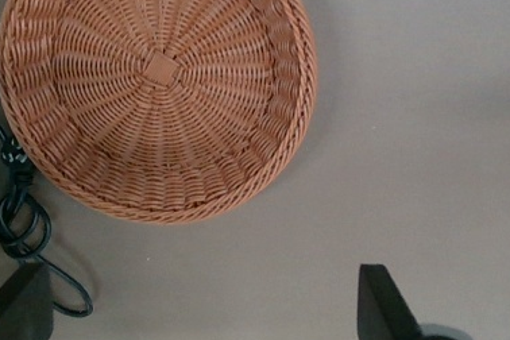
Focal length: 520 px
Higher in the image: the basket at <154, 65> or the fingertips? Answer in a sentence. In the image, the basket at <154, 65> appears higher than the fingertips.
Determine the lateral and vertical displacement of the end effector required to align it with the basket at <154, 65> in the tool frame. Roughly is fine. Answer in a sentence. Adjust 8 cm to the left and 3 cm up.
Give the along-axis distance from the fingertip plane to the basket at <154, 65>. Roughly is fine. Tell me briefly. 35 cm along the approach axis.
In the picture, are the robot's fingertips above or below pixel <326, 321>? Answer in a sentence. The robot's fingertips appear above pixel <326, 321> in the picture.
